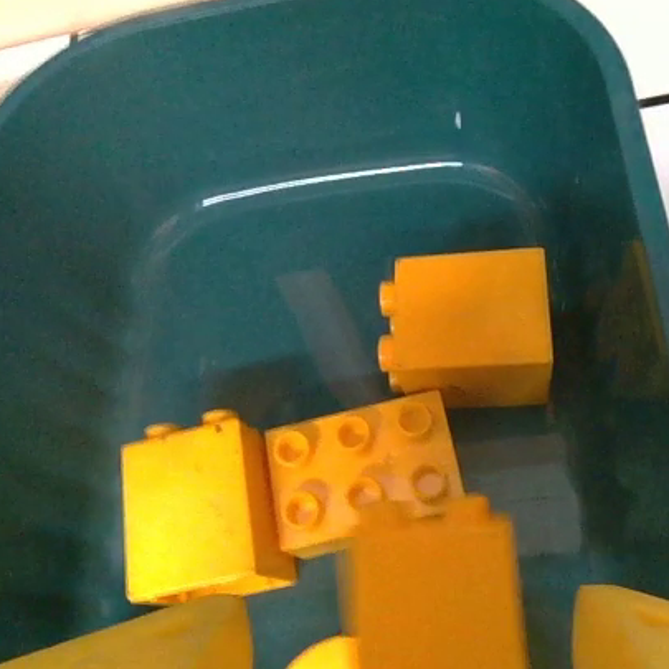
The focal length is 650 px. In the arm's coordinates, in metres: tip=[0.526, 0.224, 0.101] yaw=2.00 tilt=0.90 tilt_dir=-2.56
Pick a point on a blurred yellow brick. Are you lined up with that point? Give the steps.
Blurred yellow brick: at (436, 618)
Spot straight below the gripper: (442, 637)
Gap right in the picture ≈ -0.001 m
Gap up in the picture ≈ 0.004 m
Picture right, in the arm's axes = (cos(yaw), sin(yaw)) = (cos(2.00), sin(2.00)) = (-0.416, 0.909)
Picture up, in the arm's axes = (-sin(yaw), cos(yaw)) = (-0.909, -0.416)
Move = gap right * picture right + gap up * picture up = -0.001 * (-0.416, 0.909) + 0.004 * (-0.909, -0.416) = (-0.003, -0.003) m
Goal = tip + move = (0.526, 0.224) + (-0.003, -0.003) = (0.523, 0.221) m
Length of the move = sqrt((-0.003)^2 + (-0.003)^2) = 0.004 m
Lined up (within 0.02 m)? 0.004 < 0.02, so yes
